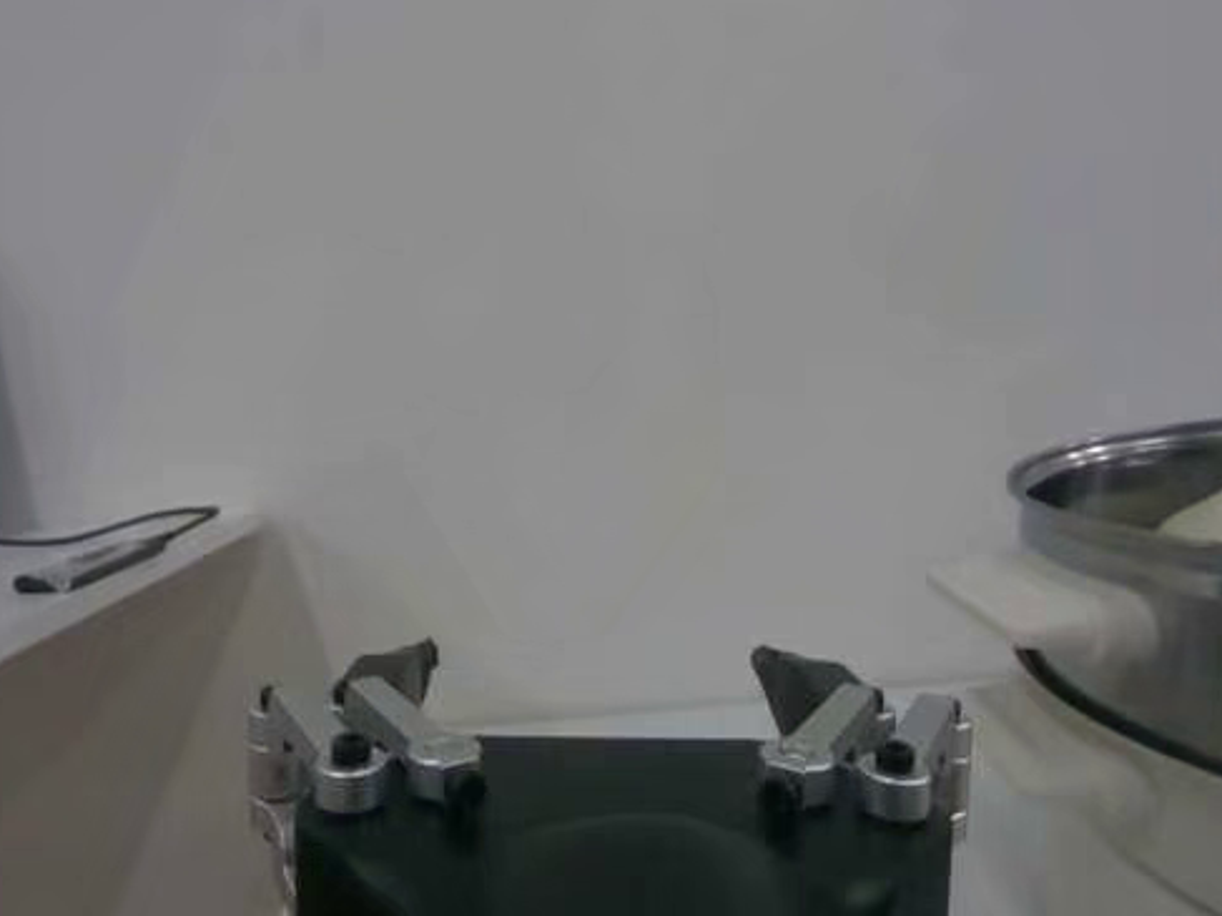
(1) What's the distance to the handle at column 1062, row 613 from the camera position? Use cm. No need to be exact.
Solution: 29 centimeters.
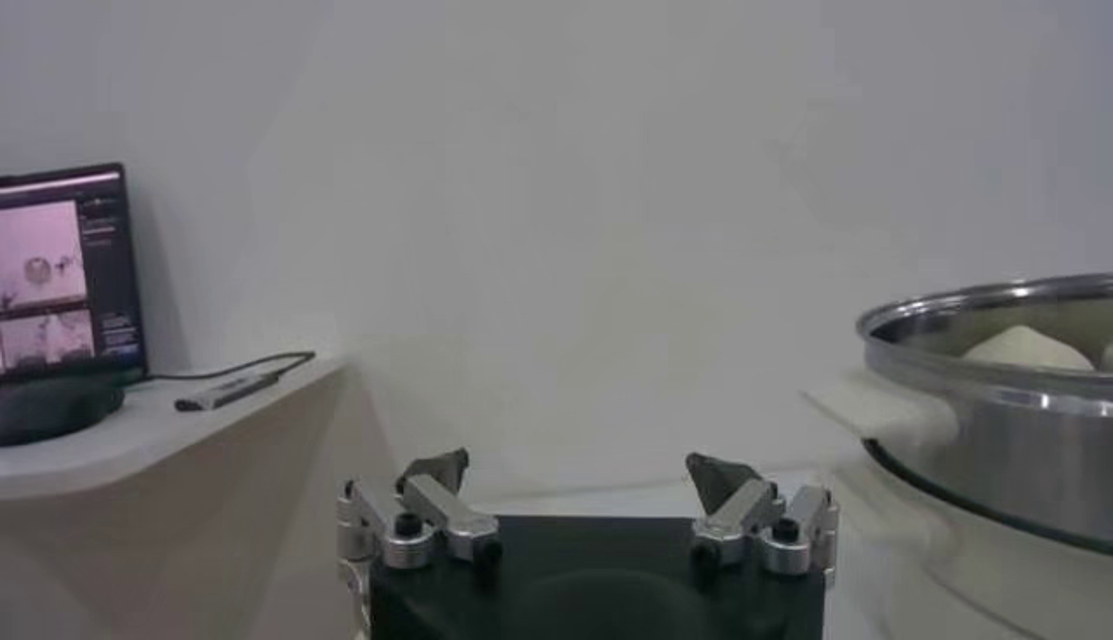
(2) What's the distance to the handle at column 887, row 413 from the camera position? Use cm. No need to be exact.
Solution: 29 centimeters.
